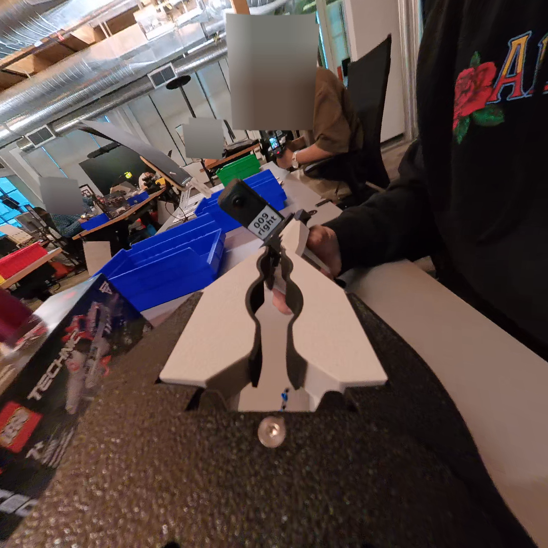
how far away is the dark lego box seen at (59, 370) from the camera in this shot 24.0 cm.
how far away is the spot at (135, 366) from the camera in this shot 6.7 cm.
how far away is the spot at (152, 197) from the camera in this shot 347.2 cm.
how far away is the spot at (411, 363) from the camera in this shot 6.9 cm.
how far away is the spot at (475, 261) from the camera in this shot 27.2 cm.
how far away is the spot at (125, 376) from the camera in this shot 6.5 cm.
